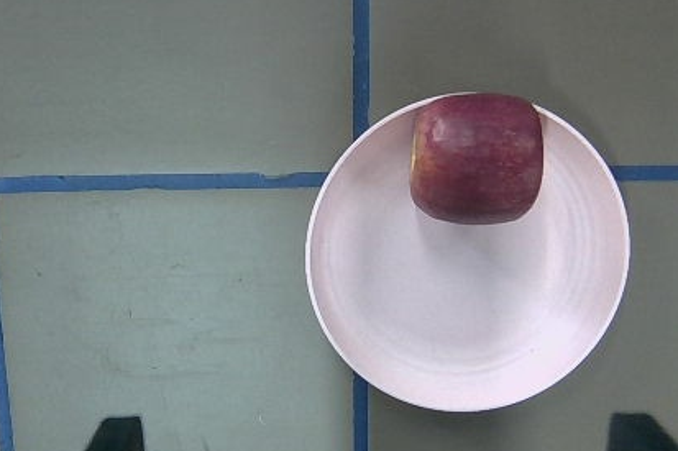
<question>When laying out callouts, which side of the apple, right or left, is nearer the gripper?</question>
<answer>left</answer>
<question>Which edge of the apple, right or left as the camera sees it, should a person grab to hold it at the end nearest the gripper?</question>
<answer>left</answer>
